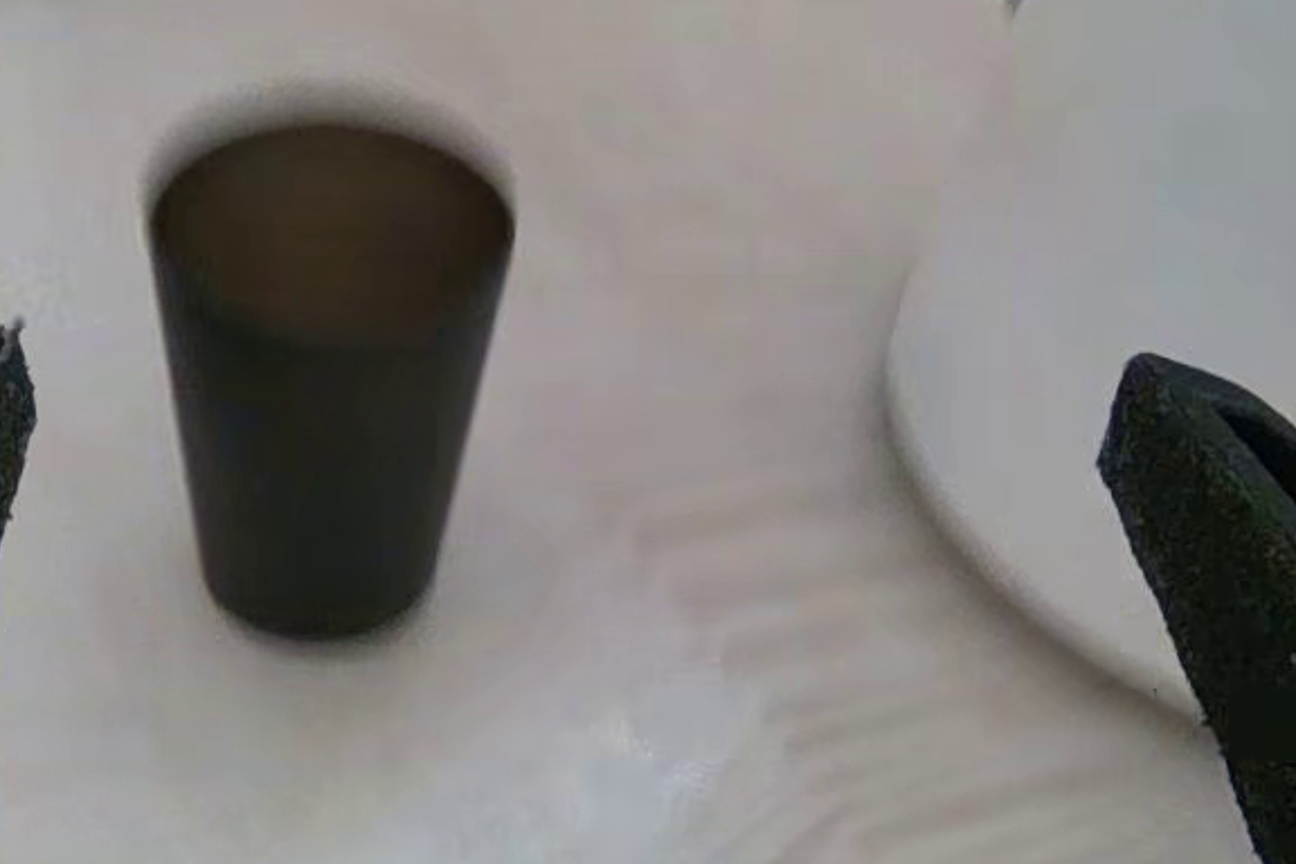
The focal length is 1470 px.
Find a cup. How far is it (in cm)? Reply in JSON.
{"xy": [327, 376], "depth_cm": 28.6}
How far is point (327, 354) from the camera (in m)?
0.281
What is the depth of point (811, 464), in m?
0.424
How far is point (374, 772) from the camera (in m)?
0.341
